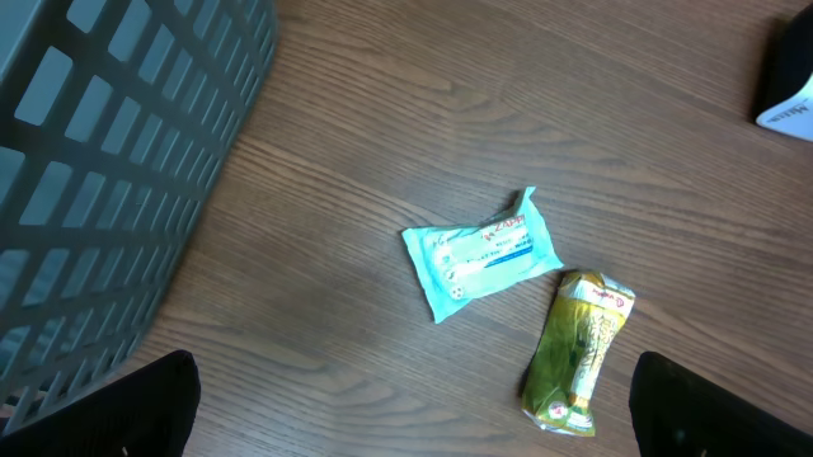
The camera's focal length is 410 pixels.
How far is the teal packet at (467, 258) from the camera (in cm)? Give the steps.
Real size ~ 12.3 cm
Endpoints: (419, 277), (546, 229)
Apparent size = sqrt((546 - 419)**2 + (277 - 229)**2) = 136 px
Depth = focal length * real size / apparent size = 410 * 12.3 / 136 = 37.1 cm
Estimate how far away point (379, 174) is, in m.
0.38
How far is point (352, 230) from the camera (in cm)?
37.2
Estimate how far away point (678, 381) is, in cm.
7.9
